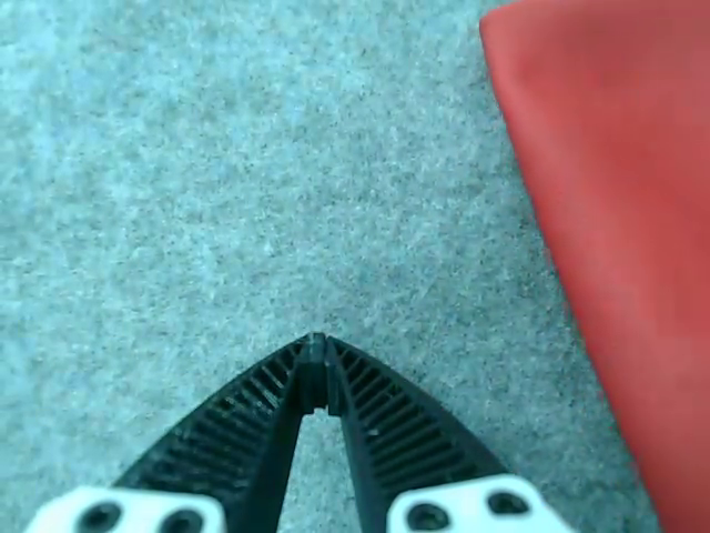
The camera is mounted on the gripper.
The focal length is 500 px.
Camera-to-red shirt at pixel [621, 222] range?

119 millimeters

Camera-to-spot at [263, 333] range?

141 millimeters

Which object lies further away from the lens, the spot at [466, 441] or the spot at [534, 281]?

the spot at [534, 281]

Could you check if the spot at [210, 140] is closer to the camera than 80 millimeters? Reply YES or NO.

NO

